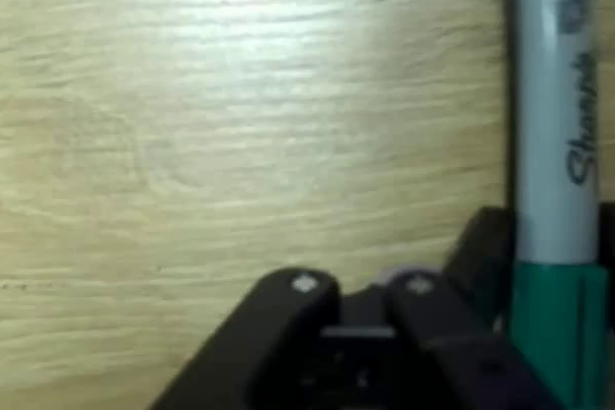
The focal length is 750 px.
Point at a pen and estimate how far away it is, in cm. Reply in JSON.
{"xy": [555, 81], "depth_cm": 15.5}
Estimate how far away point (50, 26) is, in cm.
16.2
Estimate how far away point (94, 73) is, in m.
0.164
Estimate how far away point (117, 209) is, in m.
0.165
